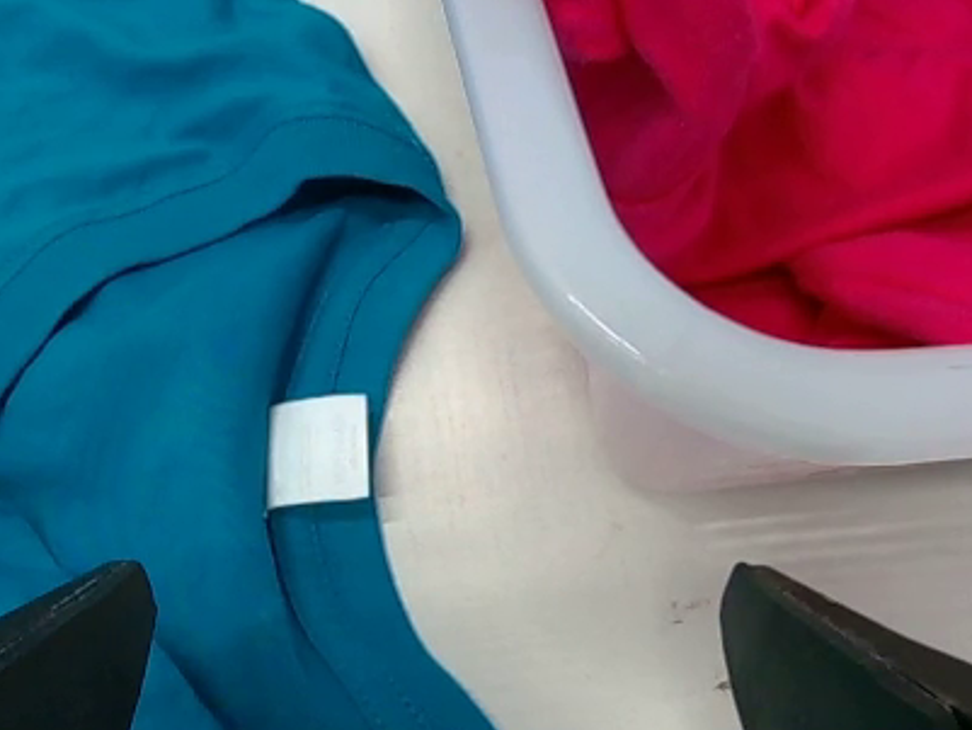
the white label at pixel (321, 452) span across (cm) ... 2.1
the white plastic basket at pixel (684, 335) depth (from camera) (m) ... 0.104
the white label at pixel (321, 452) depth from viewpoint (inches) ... 7.8
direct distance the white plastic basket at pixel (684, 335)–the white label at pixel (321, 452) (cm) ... 10.8
